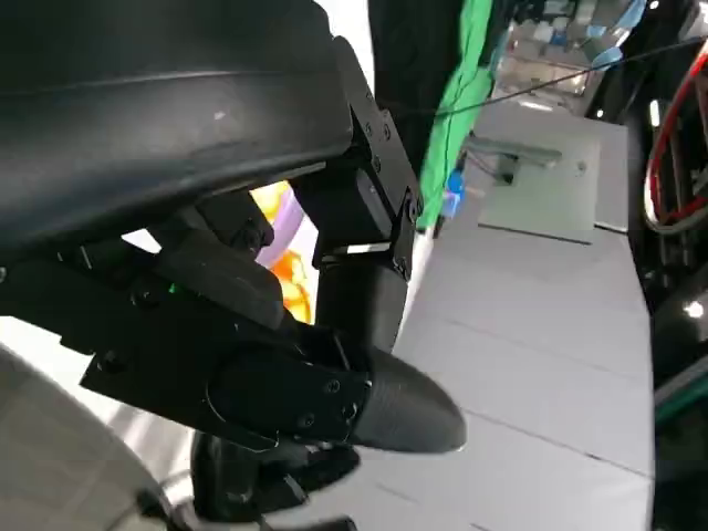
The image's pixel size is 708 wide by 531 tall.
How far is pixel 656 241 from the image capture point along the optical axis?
4.99 meters

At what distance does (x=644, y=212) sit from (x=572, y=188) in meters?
4.65

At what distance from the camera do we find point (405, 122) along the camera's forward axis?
915 millimetres

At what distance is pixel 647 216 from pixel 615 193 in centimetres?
311.0

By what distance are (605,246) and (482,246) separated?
26.63 inches

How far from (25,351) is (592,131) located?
3.49m

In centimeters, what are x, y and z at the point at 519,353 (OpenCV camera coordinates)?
(71.3, 38.8, 194.5)

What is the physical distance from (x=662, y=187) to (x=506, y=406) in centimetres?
498.8

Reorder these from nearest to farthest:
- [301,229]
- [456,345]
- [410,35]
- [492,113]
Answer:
[301,229], [410,35], [456,345], [492,113]

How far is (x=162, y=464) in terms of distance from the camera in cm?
37.2

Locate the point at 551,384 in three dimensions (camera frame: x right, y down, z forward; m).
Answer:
(0.820, 0.504, 1.855)

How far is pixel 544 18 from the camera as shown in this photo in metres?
1.11

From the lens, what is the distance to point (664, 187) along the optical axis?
533.2 cm

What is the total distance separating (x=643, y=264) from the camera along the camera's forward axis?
4.96m

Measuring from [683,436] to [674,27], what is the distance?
15.200ft

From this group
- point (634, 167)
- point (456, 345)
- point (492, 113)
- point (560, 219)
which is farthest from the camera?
point (634, 167)

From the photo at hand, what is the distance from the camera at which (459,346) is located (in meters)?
1.96

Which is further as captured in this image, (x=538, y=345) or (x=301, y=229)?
(x=538, y=345)

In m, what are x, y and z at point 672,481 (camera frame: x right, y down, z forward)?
(2.584, 1.785, 3.564)

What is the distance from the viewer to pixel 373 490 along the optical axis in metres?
1.60

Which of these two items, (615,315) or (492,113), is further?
(492,113)

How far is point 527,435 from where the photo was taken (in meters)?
1.73

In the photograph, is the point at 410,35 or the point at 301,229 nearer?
the point at 301,229
